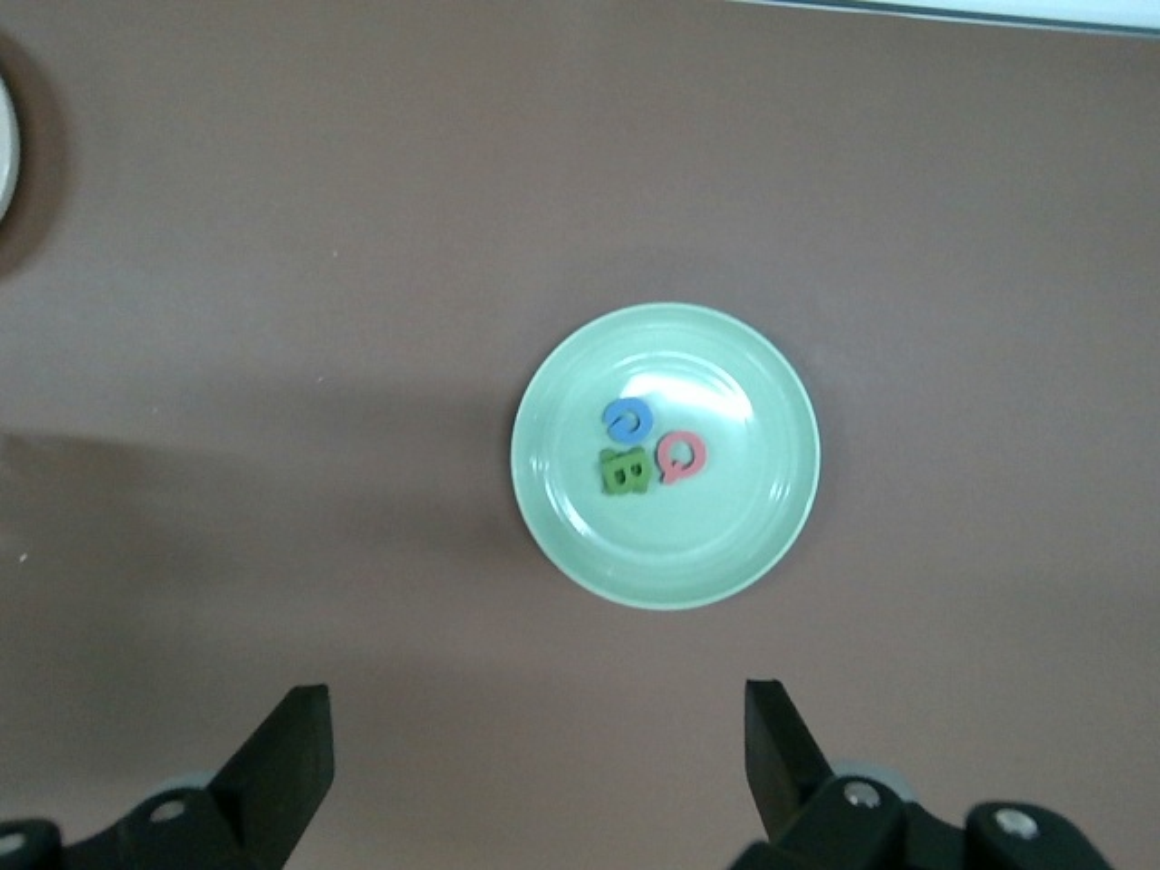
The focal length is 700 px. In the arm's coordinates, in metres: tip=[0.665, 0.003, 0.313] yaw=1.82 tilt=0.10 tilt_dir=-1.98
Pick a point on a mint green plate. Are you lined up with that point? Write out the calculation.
Mint green plate: at (658, 530)
Spot straight below the gripper: (600, 500)
Error right in the image ≈ 0.039 m
Error up in the image ≈ -0.021 m
Image right, in the arm's axes = (cos(yaw), sin(yaw)) = (cos(1.82), sin(1.82)) = (-0.247, 0.969)
Image up, in the arm's axes = (-sin(yaw), cos(yaw)) = (-0.969, -0.247)
Move = error right · image right + error up · image up = 0.039 · (-0.247, 0.969) + (-0.021) · (-0.969, -0.247) = (0.011, 0.043) m
New position = tip + move = (0.665, 0.003) + (0.011, 0.043) = (0.676, 0.046) m
Distance to move = √(0.011² + 0.043²) = 0.044 m
Lined up (within 0.02 m)? 0.044 ≥ 0.02, so no
